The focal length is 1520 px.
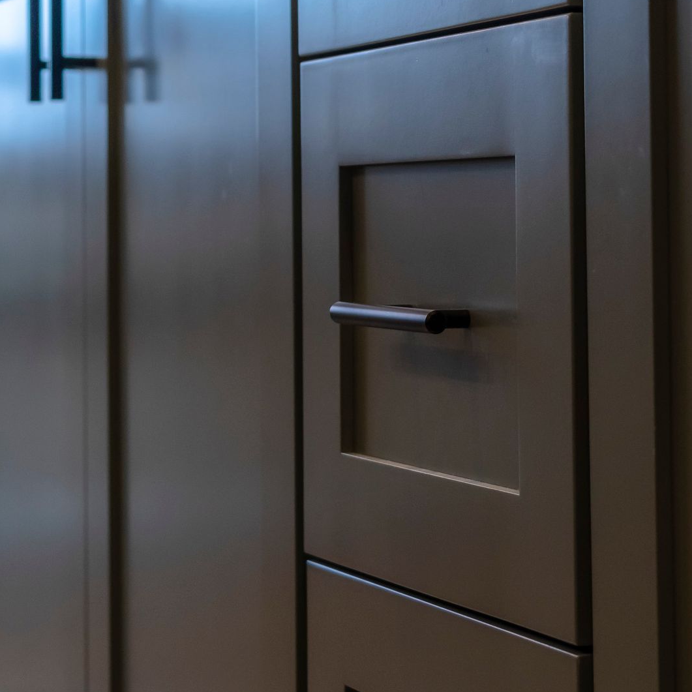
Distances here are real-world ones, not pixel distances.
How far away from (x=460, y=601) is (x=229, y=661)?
33cm

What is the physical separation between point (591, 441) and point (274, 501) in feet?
1.20

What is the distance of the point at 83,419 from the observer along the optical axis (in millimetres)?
1414

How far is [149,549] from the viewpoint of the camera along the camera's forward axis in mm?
1305

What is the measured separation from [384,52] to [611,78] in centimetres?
21

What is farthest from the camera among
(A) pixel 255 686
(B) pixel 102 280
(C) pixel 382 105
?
(B) pixel 102 280

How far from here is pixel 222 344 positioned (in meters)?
1.17

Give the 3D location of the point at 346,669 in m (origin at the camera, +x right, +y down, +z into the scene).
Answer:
(0.00, 0.21, 1.01)

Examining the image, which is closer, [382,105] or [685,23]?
[685,23]

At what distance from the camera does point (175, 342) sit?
4.09 feet

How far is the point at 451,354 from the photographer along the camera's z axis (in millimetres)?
891

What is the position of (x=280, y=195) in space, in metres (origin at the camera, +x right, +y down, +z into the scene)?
(-0.05, -0.11, 1.06)

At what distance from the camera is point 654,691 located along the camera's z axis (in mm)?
754

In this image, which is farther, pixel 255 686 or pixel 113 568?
pixel 113 568

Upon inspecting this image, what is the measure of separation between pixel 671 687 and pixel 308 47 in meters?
0.48

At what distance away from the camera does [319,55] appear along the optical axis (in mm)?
1004

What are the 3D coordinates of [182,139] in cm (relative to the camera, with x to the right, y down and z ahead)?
(-13, -17, 122)

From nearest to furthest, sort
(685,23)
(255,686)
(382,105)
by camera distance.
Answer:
(685,23), (382,105), (255,686)

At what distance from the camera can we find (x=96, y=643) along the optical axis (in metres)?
1.40

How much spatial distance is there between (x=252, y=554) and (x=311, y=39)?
382 millimetres

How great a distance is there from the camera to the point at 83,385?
55.6 inches

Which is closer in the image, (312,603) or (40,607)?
(312,603)

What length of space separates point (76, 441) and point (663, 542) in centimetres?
80
